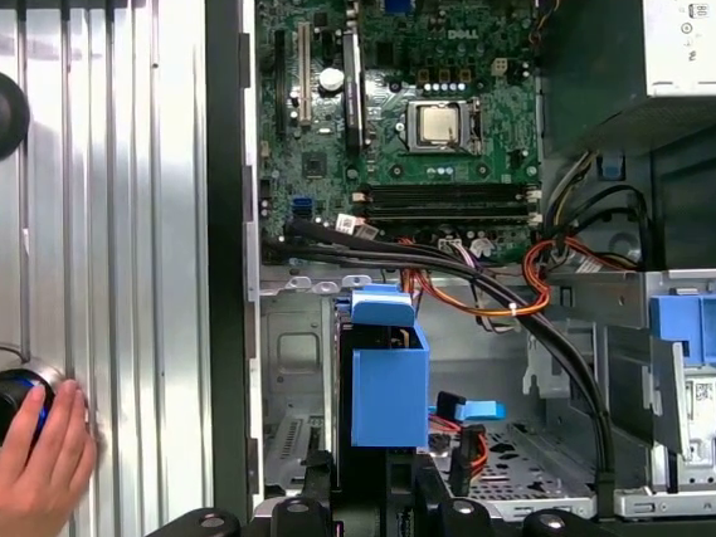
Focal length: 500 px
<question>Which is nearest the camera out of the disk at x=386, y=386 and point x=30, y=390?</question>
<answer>the disk at x=386, y=386</answer>
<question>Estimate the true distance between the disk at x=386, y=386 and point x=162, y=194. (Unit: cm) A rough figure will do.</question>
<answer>37 cm</answer>
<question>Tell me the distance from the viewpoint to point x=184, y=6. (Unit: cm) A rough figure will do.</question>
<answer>45 cm</answer>
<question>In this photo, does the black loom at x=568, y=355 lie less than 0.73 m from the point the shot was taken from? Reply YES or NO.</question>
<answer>YES</answer>
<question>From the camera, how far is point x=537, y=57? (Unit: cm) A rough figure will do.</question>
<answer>44 cm</answer>
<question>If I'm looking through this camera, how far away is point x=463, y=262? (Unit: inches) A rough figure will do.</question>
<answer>15 in</answer>
